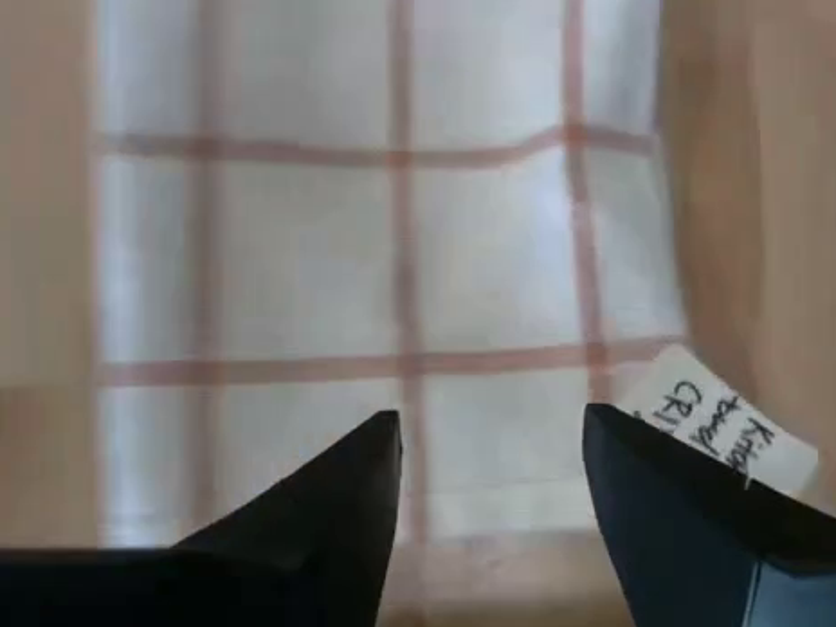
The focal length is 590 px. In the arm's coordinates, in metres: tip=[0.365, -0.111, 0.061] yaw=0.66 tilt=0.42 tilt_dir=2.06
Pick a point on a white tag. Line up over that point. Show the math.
White tag: pixel (714, 429)
Where the gripper would land: (465, 408)
Error right in the image ≈ 0.079 m
Error up in the image ≈ -0.007 m
Image right, in the arm's axes = (cos(yaw), sin(yaw)) = (cos(0.66), sin(0.66)) = (0.790, 0.613)
Image up, in the arm's axes = (-sin(yaw), cos(yaw)) = (-0.613, 0.790)
Move = error right × image right + error up × image up = 0.079 × (0.790, 0.613) + (-0.007) × (-0.613, 0.790) = (0.067, 0.043) m
New position = tip + move = (0.365, -0.111) + (0.067, 0.043) = (0.432, -0.068) m
Distance to move = √(0.067² + 0.043²) = 0.080 m
Lined up to begin with (within 0.02 m)? 0.080 ≥ 0.02, so no
